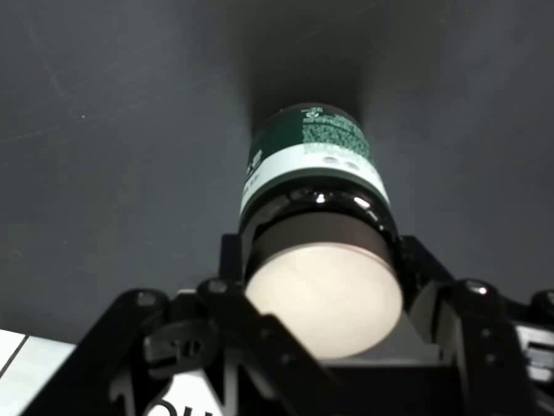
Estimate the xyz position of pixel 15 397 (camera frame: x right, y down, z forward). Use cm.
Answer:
(-18.5, 13.5, 30.8)

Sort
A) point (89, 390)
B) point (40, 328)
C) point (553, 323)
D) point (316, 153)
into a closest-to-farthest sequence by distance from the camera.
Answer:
1. point (89, 390)
2. point (553, 323)
3. point (316, 153)
4. point (40, 328)

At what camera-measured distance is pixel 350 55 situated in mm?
248

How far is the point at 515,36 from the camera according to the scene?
244 mm

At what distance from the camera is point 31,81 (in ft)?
0.826

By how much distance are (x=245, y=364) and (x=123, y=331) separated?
2.9cm

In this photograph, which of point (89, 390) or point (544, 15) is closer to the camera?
point (89, 390)

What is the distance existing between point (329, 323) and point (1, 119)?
232mm

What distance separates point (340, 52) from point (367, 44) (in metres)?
0.014

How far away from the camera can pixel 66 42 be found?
0.793 feet

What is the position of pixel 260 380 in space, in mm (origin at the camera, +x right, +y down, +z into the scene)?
(-3, 32, 85)

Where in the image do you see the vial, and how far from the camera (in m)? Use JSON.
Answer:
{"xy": [312, 158], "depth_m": 0.181}

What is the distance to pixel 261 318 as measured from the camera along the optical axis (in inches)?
3.99

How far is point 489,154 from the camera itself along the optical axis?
27.7 centimetres

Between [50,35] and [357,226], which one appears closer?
[357,226]

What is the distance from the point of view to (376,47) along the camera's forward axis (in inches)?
9.68

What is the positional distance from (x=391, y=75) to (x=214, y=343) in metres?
0.192

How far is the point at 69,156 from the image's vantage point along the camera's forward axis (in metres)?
0.276
